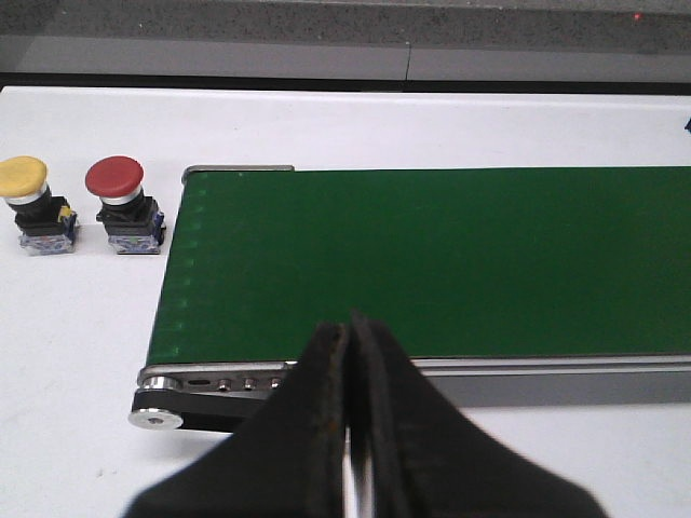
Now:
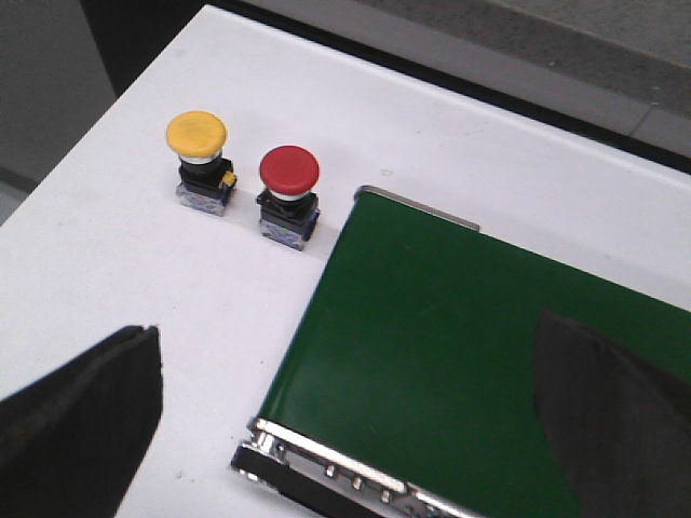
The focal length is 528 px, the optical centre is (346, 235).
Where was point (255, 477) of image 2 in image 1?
[156, 410]
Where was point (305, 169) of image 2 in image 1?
[128, 171]
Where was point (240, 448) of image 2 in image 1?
[136, 395]
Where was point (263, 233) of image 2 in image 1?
[119, 252]
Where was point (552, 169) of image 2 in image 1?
[355, 122]
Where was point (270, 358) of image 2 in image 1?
hidden
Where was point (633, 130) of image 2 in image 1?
[406, 73]
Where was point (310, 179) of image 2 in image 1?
[136, 176]
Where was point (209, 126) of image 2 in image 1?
[28, 165]
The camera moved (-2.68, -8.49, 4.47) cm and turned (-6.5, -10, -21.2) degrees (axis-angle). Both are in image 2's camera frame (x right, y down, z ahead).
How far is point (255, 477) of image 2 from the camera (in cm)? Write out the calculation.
In image 1: (156, 410)
Lens distortion: small
With the camera's turn undone = (156, 410) rotated by (6.5, 10, 21.2) degrees = (221, 282)
Parallax in y = 282 − 477 = -195 px
Pixels from centre = 282 − 235 = 47 px
Depth = (focal length × move down − pixels from centre × move ahead) / parallax = (528 × (-8.49) − 47 × 4.47) / (-195) = (-4482.72 − 210.09) / (-195) = -4692.81 / (-195) = 24.1 cm
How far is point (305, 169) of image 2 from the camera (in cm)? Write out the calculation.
In image 1: (128, 171)
Lens distortion: small
With the camera's turn undone = (128, 171) rotated by (6.5, 10, 21.2) degrees = (270, 58)
Parallax in y = 58 − 169 = -111 px
Pixels from centre = 58 − 235 = -177 px
Depth = (focal length × move down − pixels from centre × move ahead) / parallax = (528 × (-8.49) − (-177) × 4.47) / (-111) = (-4482.72 − (-791.19)) / (-111) = -3691.53 / (-111) = 33.3 cm
